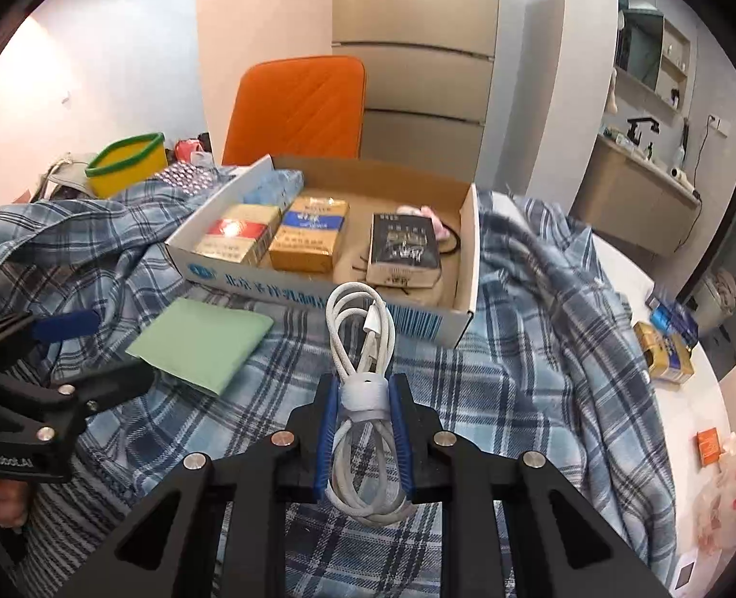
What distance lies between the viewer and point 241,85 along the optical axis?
0.524m

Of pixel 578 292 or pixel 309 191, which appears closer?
pixel 578 292

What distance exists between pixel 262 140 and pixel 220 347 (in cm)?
59.4

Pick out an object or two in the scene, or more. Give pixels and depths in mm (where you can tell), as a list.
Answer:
- cardboard box [470,251]: 211 mm
- coiled white cable [363,318]
- green cloth [202,336]: 170 mm

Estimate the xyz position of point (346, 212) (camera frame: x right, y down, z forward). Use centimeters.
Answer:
(-2.0, -8.2, 26.9)

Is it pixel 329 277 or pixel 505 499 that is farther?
pixel 329 277

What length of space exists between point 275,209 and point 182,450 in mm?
215

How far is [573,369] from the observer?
16.9cm

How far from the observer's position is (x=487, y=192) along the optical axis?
357mm

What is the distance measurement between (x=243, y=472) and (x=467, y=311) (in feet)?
0.469

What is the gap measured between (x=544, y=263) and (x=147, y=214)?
1.332ft

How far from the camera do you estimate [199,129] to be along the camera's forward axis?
96.92 inches

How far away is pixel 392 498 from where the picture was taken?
10.7 cm

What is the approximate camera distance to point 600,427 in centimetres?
13.4

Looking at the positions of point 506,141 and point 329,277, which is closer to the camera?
point 329,277

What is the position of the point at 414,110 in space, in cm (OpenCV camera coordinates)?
(15.3, -61.4, 81.1)

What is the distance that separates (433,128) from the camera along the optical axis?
0.847 meters

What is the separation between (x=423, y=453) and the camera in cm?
7.5
